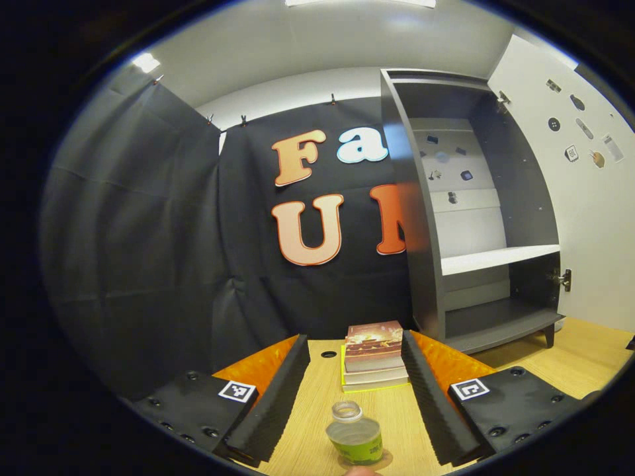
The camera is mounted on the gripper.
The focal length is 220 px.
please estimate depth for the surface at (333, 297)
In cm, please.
83.2 cm

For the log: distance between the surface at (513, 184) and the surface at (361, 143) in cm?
66.4 cm

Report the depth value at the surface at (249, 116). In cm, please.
115.7 cm

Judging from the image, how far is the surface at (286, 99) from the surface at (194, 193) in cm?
107.3 cm

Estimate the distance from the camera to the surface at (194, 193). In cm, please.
80.0 cm

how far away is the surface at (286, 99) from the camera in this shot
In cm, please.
124.6 cm

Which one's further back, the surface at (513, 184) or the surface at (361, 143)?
the surface at (361, 143)

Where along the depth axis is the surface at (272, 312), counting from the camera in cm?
91.8 cm

